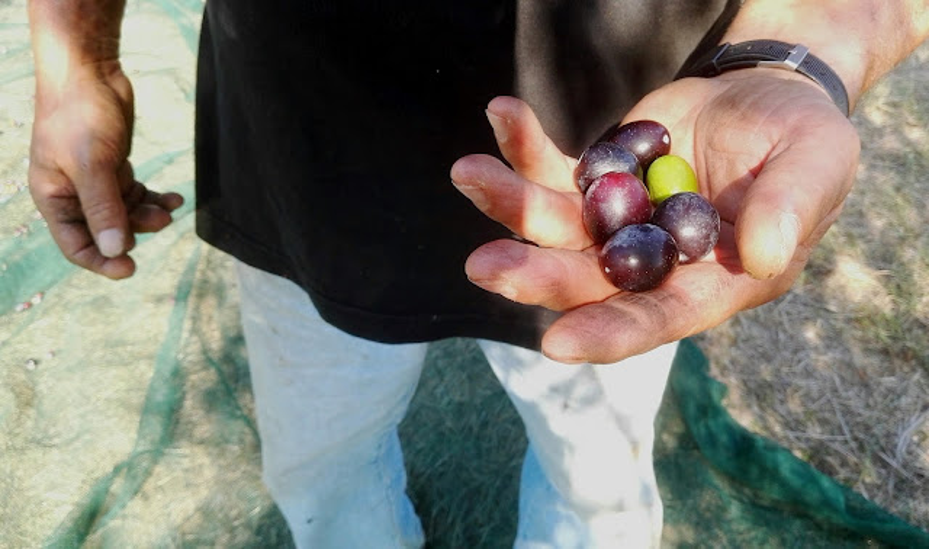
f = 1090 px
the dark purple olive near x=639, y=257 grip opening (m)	0.023
